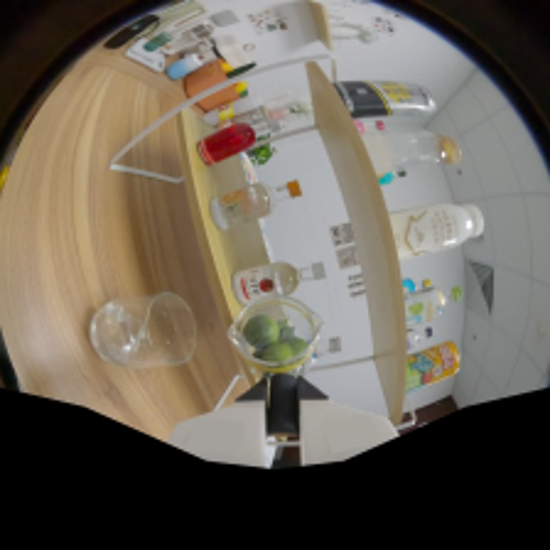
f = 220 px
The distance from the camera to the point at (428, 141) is 5.9 in.
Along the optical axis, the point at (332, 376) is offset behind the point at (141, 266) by 76.1 in.
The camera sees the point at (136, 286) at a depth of 10.6 in.
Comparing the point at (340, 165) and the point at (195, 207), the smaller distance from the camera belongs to the point at (195, 207).
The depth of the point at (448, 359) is 7.4 in.
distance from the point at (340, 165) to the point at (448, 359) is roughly 11.9 in
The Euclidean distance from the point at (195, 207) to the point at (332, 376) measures 97.4 in.
